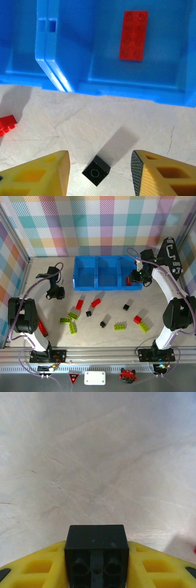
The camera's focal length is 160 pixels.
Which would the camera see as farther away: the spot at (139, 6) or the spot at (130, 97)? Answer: The spot at (139, 6).
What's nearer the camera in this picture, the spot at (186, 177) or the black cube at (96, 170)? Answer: The spot at (186, 177).
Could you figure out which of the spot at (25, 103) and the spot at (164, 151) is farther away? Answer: The spot at (25, 103).
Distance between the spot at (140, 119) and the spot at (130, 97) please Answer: 6.6 centimeters.
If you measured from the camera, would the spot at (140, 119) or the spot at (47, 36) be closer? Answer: The spot at (47, 36).
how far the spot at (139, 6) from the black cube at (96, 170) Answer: 25.3 centimeters.
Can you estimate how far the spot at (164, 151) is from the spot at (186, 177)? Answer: 19.7 centimeters.
